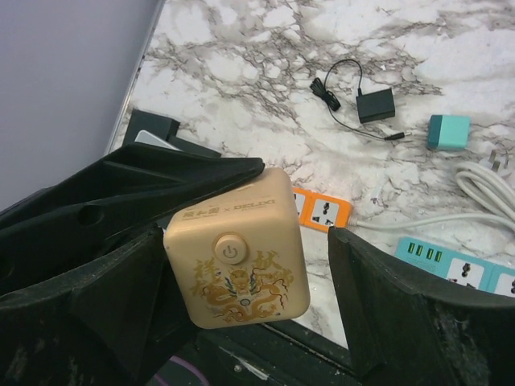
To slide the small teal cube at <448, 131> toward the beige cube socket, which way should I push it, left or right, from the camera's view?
left

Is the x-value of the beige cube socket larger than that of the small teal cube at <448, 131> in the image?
no

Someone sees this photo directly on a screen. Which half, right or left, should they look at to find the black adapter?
right

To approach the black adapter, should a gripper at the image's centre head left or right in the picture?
right

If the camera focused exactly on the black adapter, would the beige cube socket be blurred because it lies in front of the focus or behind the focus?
in front of the focus

